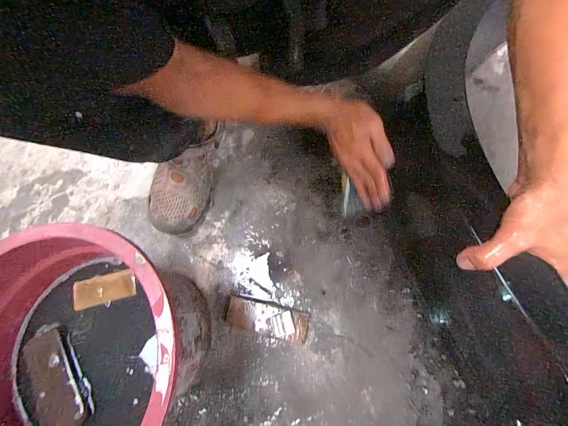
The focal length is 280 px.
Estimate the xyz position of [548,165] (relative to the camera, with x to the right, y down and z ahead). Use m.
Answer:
(0.236, -0.043, 0.250)

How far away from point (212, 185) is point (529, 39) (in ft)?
1.547

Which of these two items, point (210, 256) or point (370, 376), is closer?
point (370, 376)

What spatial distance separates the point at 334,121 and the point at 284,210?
190 millimetres

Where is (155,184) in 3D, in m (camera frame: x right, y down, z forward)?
(-0.236, -0.053, 0.520)

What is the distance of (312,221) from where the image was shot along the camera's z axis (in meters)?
0.518

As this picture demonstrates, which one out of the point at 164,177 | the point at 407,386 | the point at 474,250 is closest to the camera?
the point at 474,250

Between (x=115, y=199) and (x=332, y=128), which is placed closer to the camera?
(x=332, y=128)

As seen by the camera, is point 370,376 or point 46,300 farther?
point 370,376

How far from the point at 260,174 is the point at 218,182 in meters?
0.083

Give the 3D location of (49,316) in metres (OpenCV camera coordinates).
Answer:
(-0.317, 0.139, 0.386)

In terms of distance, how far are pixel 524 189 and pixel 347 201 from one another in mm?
231

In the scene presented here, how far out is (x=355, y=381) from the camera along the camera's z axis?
17.34 inches

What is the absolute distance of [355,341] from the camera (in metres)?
0.455

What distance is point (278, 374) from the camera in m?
0.452

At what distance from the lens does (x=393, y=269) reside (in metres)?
0.477

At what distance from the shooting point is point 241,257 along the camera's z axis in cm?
50.7

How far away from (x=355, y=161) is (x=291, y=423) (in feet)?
1.343

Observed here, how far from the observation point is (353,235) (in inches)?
19.52

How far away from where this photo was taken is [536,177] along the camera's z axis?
25.7 centimetres

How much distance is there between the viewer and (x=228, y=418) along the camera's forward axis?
1.458 feet

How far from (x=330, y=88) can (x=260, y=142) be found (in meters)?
0.214

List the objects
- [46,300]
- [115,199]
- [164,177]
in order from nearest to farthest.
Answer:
[46,300] → [164,177] → [115,199]
